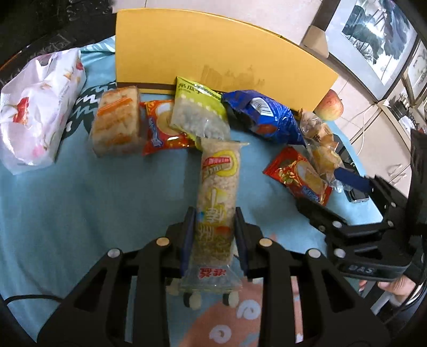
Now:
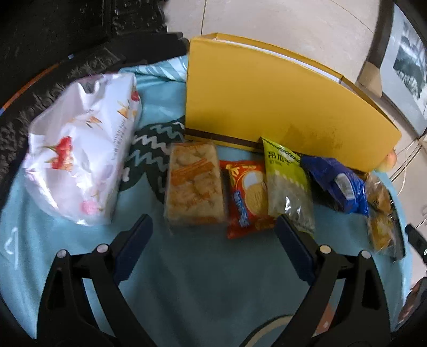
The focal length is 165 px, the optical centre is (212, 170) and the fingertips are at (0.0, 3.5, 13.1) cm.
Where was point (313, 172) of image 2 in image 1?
[230, 102]
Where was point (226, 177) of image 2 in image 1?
[145, 111]
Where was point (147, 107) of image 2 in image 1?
[90, 76]
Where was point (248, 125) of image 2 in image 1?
[167, 71]
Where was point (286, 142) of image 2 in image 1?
[204, 82]
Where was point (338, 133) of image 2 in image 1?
[256, 68]
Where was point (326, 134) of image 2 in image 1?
[242, 70]
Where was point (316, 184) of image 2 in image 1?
[234, 111]
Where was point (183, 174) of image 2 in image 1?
[107, 109]
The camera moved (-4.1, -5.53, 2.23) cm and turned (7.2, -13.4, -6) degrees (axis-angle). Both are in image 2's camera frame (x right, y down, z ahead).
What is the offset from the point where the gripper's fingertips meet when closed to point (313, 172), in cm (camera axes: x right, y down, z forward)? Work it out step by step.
In image 1: (230, 102)
Lens distortion: too large to triangulate
Depth ~ 15.9 cm
Right of the camera ~ 11.2 cm
Down from the camera ~ 0.2 cm
Offset = (right, down, depth) - fingertips = (11.2, 0.2, 15.9) - (0.0, 3.5, 13.1) = (11.2, -3.3, 2.8) cm
Between the fingers? no
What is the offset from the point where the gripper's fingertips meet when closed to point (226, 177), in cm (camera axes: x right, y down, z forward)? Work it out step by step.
In image 1: (145, 111)
Lens distortion: too large to triangulate
Depth ~ 15.6 cm
Right of the camera = (x - centre x) * depth / focal length = (226 - 212) * 15.6 / 165 = 1.3 cm
Down from the camera = (y - centre y) * depth / focal length = (177 - 170) * 15.6 / 165 = 0.7 cm
Offset = (right, down, depth) - fingertips = (1.3, 0.7, 15.6) - (0.0, 3.5, 13.1) = (1.3, -2.8, 2.5) cm
Between the fingers? no
